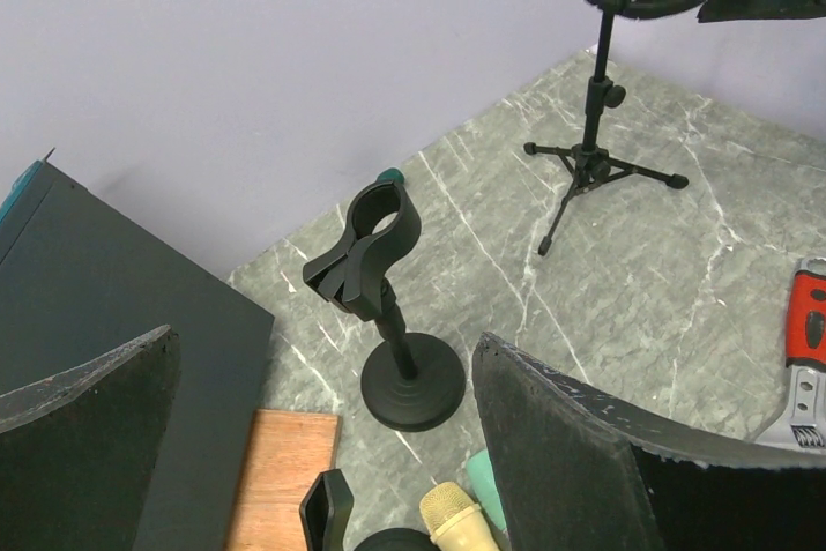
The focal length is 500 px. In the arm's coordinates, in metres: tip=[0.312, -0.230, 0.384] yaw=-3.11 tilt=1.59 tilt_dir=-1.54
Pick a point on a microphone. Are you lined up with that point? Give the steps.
Microphone: at (454, 520)
Spot straight below the gripper: below the image
Offset right in the image: about 0.016 m
Offset up in the image: about 0.029 m
Image right, in the arm's axes = (cos(yaw), sin(yaw)) = (cos(-3.11), sin(-3.11)) = (-1.000, -0.032)
Image up, in the arm's axes = (-sin(yaw), cos(yaw)) = (0.032, -1.000)
Move = offset right * image right + offset up * image up = 0.016 * (-1.000, -0.032) + 0.029 * (0.032, -1.000) = (-0.015, -0.030) m
Target = tip + move = (0.312, -0.230) + (-0.015, -0.030) = (0.297, -0.260) m
Distance to move = sqrt((-0.015)^2 + (-0.030)^2) = 0.034 m
Lined up (within 0.02 m)? 0.034 >= 0.02, so no
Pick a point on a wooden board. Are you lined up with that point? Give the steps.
Wooden board: at (295, 436)
Spot straight below the gripper: below the image
Offset right in the image: about -0.138 m
Offset up in the image: about 0.126 m
Image right, in the arm's axes = (cos(yaw), sin(yaw)) = (cos(-3.11), sin(-3.11)) = (-1.000, -0.032)
Image up, in the arm's axes = (-sin(yaw), cos(yaw)) = (0.032, -1.000)
Move = offset right * image right + offset up * image up = -0.138 * (-1.000, -0.032) + 0.126 * (0.032, -1.000) = (0.142, -0.122) m
Target = tip + move = (0.312, -0.230) + (0.142, -0.122) = (0.454, -0.352) m
Distance to move = sqrt(0.142^2 + (-0.122)^2) = 0.187 m
Lined up (within 0.02 m)? 0.187 >= 0.02, so no
